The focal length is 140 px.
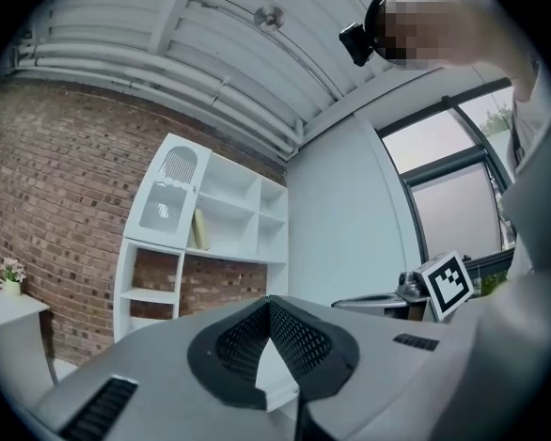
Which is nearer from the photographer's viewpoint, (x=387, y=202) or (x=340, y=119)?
(x=387, y=202)

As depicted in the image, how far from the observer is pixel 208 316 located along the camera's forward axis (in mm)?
73

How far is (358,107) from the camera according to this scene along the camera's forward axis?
3.899ft

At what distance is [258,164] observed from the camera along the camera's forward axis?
158.1cm

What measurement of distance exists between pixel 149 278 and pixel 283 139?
5.803 ft

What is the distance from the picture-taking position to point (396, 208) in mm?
814

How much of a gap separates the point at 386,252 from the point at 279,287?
32.41 inches

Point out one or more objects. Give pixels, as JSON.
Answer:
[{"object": "large window", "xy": [444, 205]}]

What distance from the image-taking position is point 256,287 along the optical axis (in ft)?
3.82

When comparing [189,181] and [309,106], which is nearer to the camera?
[189,181]

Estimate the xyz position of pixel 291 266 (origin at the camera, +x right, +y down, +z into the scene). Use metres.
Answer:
(0.161, 0.473, 1.409)

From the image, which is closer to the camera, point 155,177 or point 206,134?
point 155,177

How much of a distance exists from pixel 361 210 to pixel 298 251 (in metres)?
0.70

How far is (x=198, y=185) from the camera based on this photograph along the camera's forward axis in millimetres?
733

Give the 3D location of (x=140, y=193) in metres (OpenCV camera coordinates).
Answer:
(-0.647, -0.138, 0.521)

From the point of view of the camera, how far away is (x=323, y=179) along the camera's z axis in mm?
1393

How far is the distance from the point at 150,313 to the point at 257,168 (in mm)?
1589

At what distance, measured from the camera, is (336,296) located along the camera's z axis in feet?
3.24
